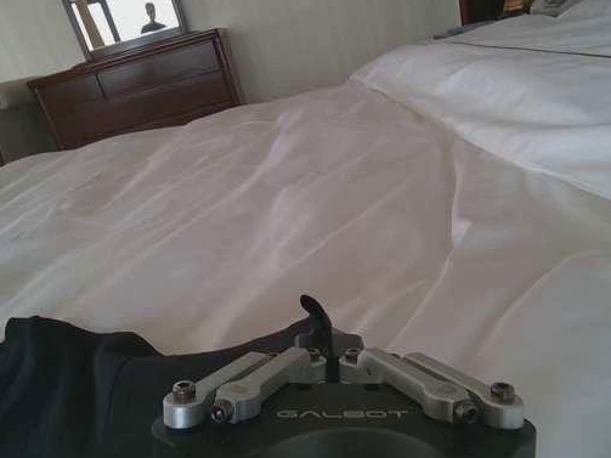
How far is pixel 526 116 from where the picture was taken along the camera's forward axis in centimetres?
56.7

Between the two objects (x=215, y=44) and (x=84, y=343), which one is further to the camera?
(x=215, y=44)

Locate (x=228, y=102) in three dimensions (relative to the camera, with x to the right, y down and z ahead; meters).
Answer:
(-0.459, -0.759, 2.856)

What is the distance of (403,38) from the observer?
10.606 ft

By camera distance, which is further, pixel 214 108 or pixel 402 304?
pixel 214 108

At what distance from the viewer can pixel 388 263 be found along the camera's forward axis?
391 mm

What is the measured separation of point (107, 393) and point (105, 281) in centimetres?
19.7

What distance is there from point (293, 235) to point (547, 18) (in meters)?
1.00

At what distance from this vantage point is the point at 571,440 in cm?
20.9

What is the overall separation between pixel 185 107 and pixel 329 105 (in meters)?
2.05

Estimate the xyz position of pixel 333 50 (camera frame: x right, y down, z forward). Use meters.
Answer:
(0.191, -1.225, 3.261)

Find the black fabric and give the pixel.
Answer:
(67, 413)

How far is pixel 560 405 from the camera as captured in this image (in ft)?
0.74

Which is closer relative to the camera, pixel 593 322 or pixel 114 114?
pixel 593 322

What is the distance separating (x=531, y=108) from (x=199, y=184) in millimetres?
469

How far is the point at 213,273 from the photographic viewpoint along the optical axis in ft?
1.55

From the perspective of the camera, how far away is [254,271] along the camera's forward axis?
450mm

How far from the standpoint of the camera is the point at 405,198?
499 mm
